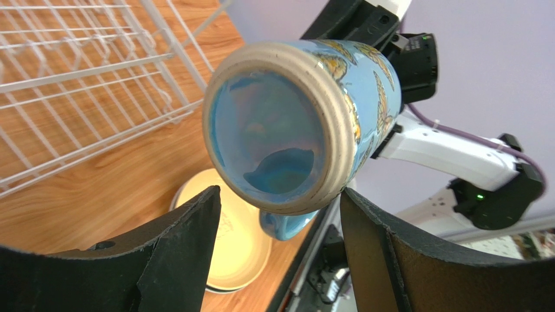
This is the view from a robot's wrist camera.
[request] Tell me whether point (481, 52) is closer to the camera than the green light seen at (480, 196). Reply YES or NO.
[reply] NO
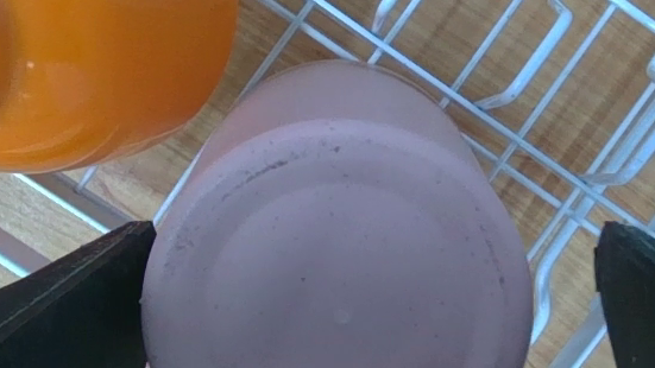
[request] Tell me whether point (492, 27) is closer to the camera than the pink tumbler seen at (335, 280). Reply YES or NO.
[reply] NO
